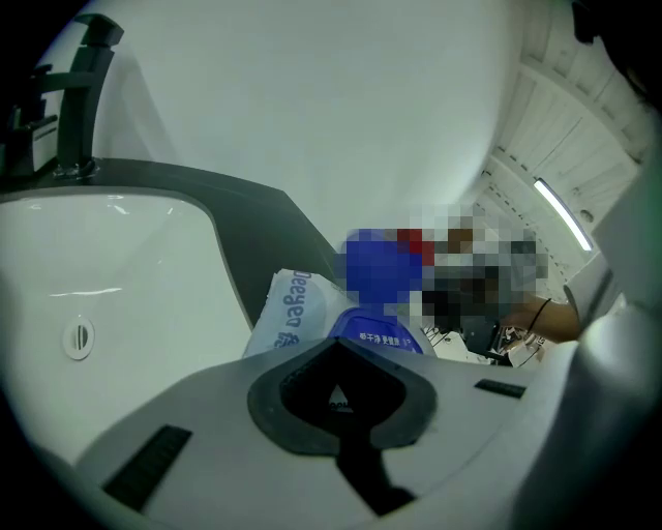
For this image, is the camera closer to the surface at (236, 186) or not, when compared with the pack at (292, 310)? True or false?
false
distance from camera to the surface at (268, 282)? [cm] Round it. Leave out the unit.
15
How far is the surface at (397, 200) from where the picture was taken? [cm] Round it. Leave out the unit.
80
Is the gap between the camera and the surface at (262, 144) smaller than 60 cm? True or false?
true
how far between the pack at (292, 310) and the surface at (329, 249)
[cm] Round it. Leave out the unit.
17
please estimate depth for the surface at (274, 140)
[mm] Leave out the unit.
253
